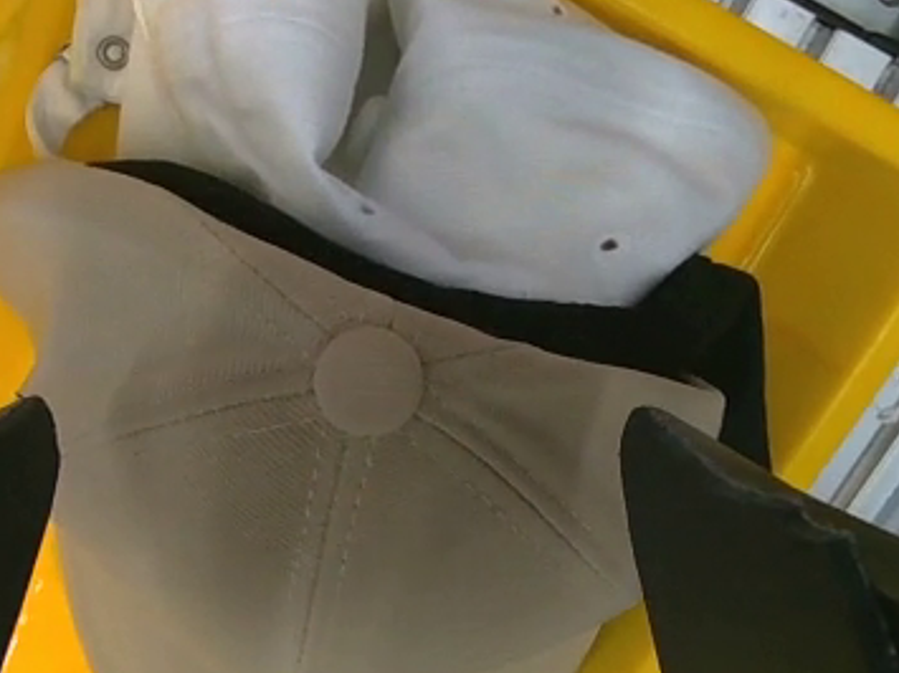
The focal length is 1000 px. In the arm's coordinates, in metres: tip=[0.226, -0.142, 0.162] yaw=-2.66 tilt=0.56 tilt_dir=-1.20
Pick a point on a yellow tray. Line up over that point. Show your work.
Yellow tray: pixel (864, 223)
Spot straight below the gripper: (333, 392)
Error right in the picture ≈ 0.142 m
Error up in the picture ≈ 0.005 m
Picture right, in the arm's axes = (cos(yaw), sin(yaw)) = (cos(-2.66), sin(-2.66)) = (-0.886, -0.463)
Picture up, in the arm's axes = (-sin(yaw), cos(yaw)) = (0.463, -0.886)
Move = error right × picture right + error up × picture up = 0.142 × (-0.886, -0.463) + 0.005 × (0.463, -0.886) = (-0.123, -0.070) m
New position = tip + move = (0.226, -0.142) + (-0.123, -0.070) = (0.103, -0.212) m
Distance to move = √((-0.123)² + (-0.070)²) = 0.142 m
Already lined up (within 0.02 m)? 0.142 ≥ 0.02, so no
